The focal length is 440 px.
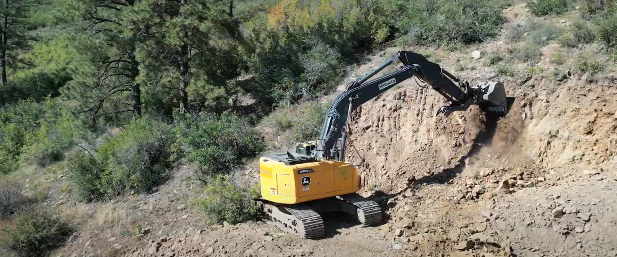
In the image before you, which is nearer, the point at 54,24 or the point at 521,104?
the point at 521,104

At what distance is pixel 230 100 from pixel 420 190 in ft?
37.0

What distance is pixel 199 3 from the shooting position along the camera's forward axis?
17569 millimetres

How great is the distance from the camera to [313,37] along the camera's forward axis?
20.6m

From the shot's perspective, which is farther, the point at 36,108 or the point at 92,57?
the point at 36,108

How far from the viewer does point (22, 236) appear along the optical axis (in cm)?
1142

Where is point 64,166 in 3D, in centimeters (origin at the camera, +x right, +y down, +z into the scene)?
(-967, 148, 1739)

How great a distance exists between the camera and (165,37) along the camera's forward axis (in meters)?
17.8

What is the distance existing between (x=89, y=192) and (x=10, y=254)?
131 inches

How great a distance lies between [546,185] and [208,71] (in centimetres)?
1317

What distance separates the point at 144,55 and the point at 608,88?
1509 centimetres

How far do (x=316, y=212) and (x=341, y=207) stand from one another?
0.71m

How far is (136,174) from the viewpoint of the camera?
14220 millimetres

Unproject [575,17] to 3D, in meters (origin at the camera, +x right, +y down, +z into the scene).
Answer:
(9.25, -3.86, 15.10)

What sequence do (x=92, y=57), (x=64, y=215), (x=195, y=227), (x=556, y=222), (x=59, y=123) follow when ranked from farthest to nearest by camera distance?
1. (x=59, y=123)
2. (x=92, y=57)
3. (x=64, y=215)
4. (x=195, y=227)
5. (x=556, y=222)

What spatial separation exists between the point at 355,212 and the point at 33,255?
8.50m

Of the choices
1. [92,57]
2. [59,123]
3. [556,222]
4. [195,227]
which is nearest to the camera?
[556,222]

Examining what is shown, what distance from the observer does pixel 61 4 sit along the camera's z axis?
65.1ft

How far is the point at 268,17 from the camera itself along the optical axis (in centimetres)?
2347

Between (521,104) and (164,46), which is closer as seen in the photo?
(521,104)

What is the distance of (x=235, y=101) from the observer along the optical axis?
2003cm

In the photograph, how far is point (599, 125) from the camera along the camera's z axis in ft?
31.7

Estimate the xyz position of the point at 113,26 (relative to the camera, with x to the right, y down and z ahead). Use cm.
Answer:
(-789, -414, 1778)
